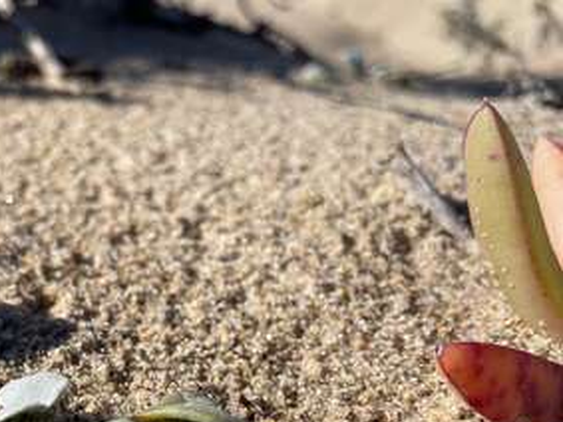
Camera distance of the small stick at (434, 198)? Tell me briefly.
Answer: Depth: 363 millimeters.
